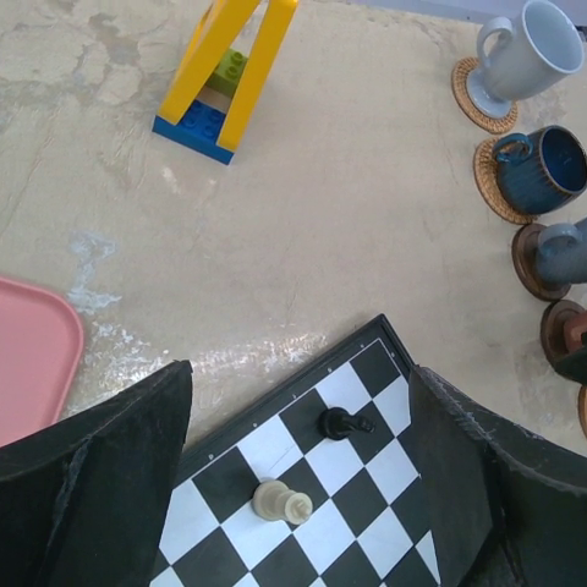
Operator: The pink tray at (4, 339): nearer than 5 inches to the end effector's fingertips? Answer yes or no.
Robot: no
